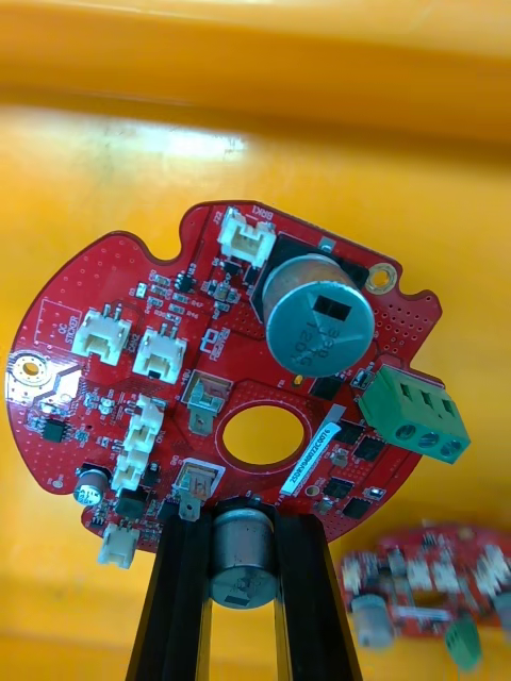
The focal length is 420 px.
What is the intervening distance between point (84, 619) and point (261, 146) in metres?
0.246

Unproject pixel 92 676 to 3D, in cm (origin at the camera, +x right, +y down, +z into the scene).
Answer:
(-8.2, 18.5, 22.0)

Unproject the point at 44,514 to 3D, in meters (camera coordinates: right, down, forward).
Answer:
(-0.095, 0.087, 0.195)

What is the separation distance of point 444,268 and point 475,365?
0.041 meters

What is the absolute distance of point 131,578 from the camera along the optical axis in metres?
0.206

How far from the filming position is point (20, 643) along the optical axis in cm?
22.4

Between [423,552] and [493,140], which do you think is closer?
[493,140]

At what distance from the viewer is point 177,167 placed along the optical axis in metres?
0.139

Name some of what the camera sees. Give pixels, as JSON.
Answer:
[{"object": "silvery cylinder", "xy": [245, 559]}, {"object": "round red circuit board", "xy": [213, 362]}]

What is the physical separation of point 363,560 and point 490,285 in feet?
0.410

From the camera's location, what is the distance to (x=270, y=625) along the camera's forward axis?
21.2 centimetres

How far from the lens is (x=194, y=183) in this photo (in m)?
0.141

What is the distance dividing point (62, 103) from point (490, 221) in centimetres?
14.6

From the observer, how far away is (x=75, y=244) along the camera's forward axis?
150mm

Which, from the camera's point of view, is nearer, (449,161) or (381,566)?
(449,161)

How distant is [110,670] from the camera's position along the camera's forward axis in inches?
8.73

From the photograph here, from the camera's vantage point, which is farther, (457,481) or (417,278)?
(457,481)

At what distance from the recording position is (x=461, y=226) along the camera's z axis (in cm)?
14.0
